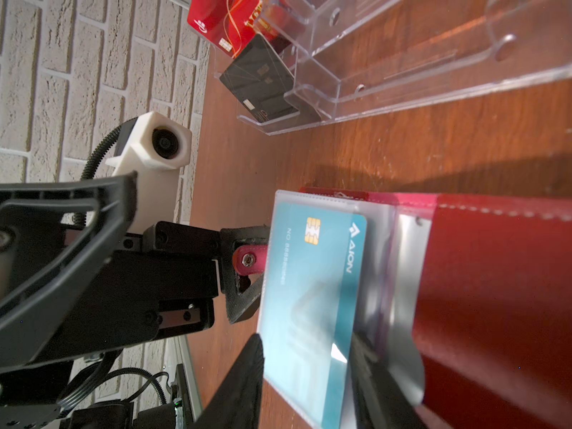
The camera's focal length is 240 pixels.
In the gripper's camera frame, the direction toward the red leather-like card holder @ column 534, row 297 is up.
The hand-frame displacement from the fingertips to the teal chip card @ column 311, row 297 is 0.4 centimeters to the right, 1.3 centimeters up and 1.2 centimeters forward.
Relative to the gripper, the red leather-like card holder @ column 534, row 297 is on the right.
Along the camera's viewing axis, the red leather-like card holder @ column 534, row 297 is 6.0 centimeters out.
